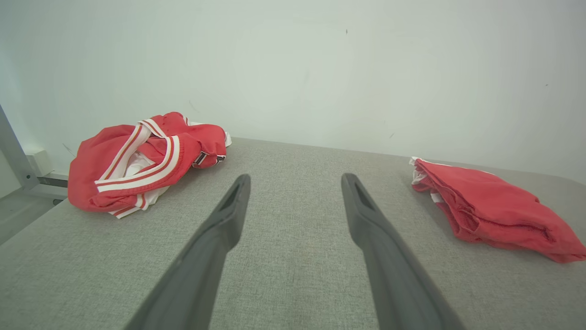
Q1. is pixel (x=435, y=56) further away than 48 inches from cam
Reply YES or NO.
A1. NO

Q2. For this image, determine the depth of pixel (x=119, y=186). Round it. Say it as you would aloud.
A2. Ten inches

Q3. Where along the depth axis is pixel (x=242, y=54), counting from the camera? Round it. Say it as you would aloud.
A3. Twenty-three inches

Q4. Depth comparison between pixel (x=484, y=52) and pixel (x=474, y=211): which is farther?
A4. Pixel (x=484, y=52)

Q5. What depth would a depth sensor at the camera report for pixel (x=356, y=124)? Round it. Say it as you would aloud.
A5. Twenty-five inches

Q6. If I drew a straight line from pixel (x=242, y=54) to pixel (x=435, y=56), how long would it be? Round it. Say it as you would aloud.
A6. Twenty inches

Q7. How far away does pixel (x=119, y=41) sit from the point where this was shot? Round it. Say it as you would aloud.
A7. Twenty-two inches

